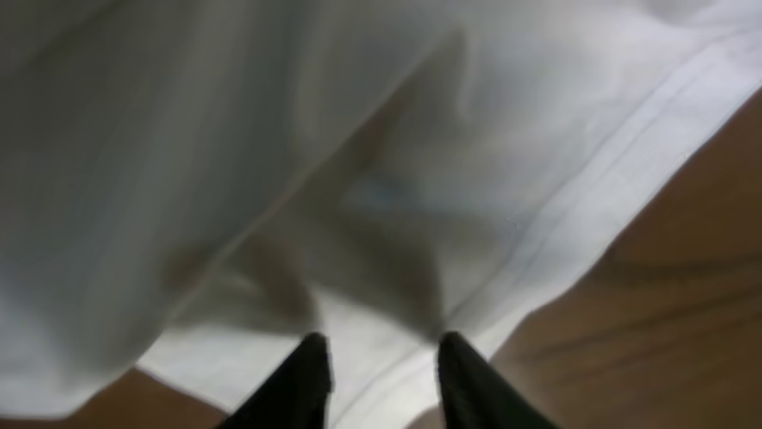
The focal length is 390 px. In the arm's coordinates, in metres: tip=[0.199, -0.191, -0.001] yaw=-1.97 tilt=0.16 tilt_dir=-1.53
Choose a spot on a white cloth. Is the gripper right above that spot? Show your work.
White cloth: pixel (372, 165)
Where the gripper would land: (375, 324)
Offset right in the image ≈ -0.001 m
Offset up in the image ≈ 0.045 m
Image right, in the arm's axes = (cos(yaw), sin(yaw)) = (cos(-1.97), sin(-1.97)) = (-0.389, -0.921)
Image up, in the arm's axes = (-sin(yaw), cos(yaw)) = (0.921, -0.389)
Move = offset right × image right + offset up × image up = -0.001 × (-0.389, -0.921) + 0.045 × (0.921, -0.389) = (0.042, -0.017) m
New position = tip + move = (0.199, -0.191) + (0.042, -0.017) = (0.241, -0.208) m
Distance to move = √(0.042² + (-0.017)²) = 0.045 m
Lined up (within 0.02 m)? 0.045 ≥ 0.02, so no
